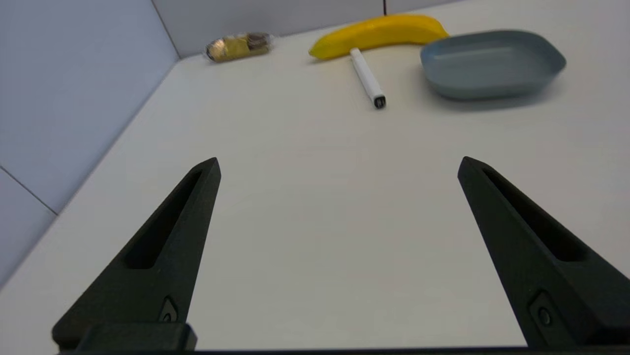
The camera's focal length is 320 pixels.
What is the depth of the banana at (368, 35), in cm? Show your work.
Real size ≈ 17.8 cm
Endpoints: (314, 44), (440, 24)
Apparent size = √((440 − 314)² + (44 − 24)²) = 128 px
Depth = focal length × real size / apparent size = 320 × 17.8 / 128 = 44.5 cm
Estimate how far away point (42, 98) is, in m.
0.345
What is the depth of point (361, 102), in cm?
37.9
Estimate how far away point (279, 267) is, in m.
0.235
